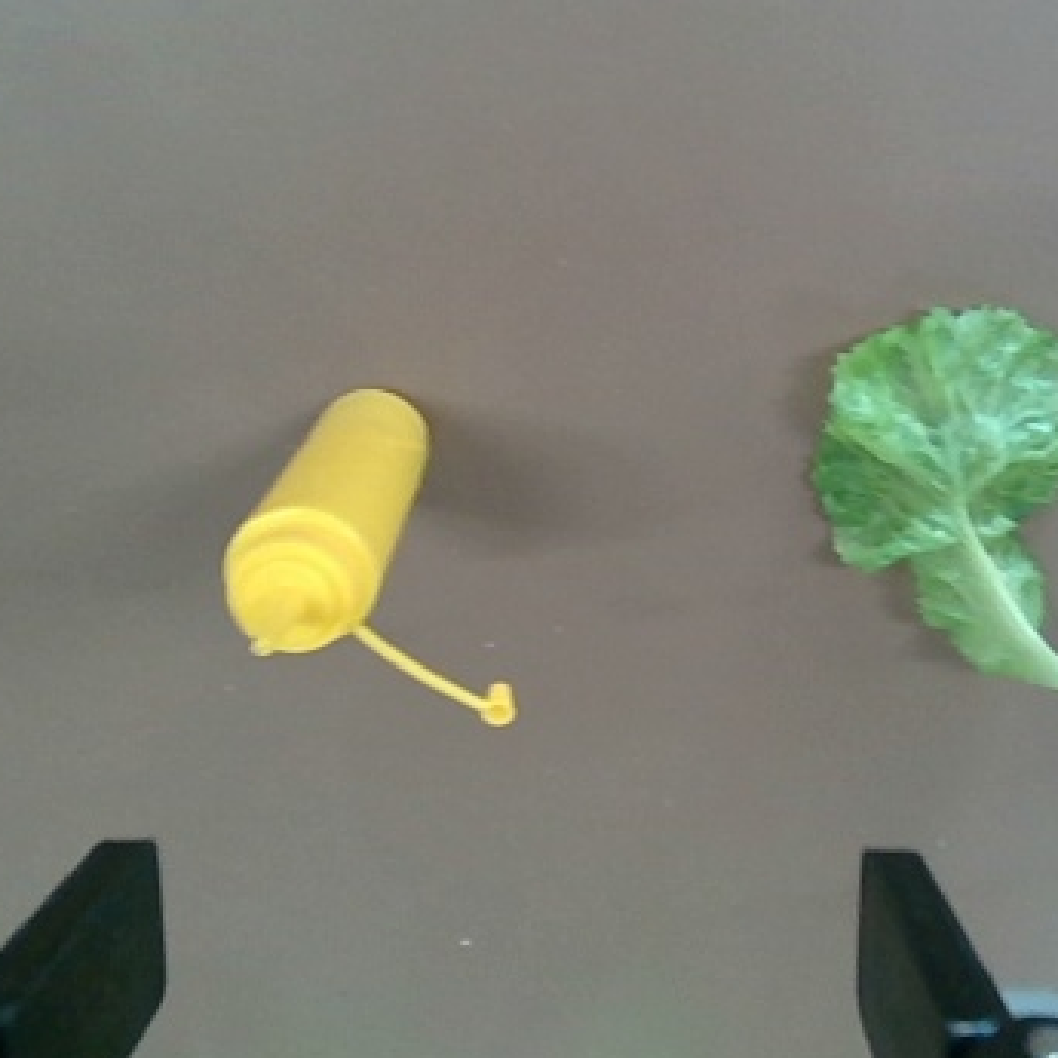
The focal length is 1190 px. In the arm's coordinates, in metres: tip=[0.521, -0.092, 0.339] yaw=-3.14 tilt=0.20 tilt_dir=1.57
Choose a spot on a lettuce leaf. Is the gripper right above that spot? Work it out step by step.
Lettuce leaf: pixel (949, 440)
Going straight down, the gripper lands at: (563, 330)
Offset right in the image ≈ 0.157 m
Offset up in the image ≈ -0.043 m
Image right, in the arm's axes = (cos(yaw), sin(yaw)) = (cos(-3.14), sin(-3.14)) = (-1.000, -0.002)
Image up, in the arm's axes = (-sin(yaw), cos(yaw)) = (0.002, -1.000)
Move = offset right · image right + offset up · image up = 0.157 · (-1.000, -0.002) + (-0.043) · (0.002, -1.000) = (-0.157, 0.043) m
New position = tip + move = (0.521, -0.092) + (-0.157, 0.043) = (0.364, -0.049) m
Length of the move = √((-0.157)² + 0.043²) = 0.163 m
Lined up (within 0.02 m)? 0.163 ≥ 0.02, so no
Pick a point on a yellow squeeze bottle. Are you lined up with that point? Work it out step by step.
Yellow squeeze bottle: pixel (308, 559)
Going straight down, the gripper lands at: (563, 330)
Offset right in the image ≈ -0.076 m
Offset up in the image ≈ -0.037 m
Image right, in the arm's axes = (cos(yaw), sin(yaw)) = (cos(-3.14), sin(-3.14)) = (-1.000, -0.002)
Image up, in the arm's axes = (-sin(yaw), cos(yaw)) = (0.002, -1.000)
Move = offset right · image right + offset up · image up = -0.076 · (-1.000, -0.002) + (-0.037) · (0.002, -1.000) = (0.076, 0.037) m
New position = tip + move = (0.521, -0.092) + (0.076, 0.037) = (0.597, -0.055) m
Length of the move = √(0.076² + 0.037²) = 0.085 m
Lined up (within 0.02 m)? 0.085 ≥ 0.02, so no
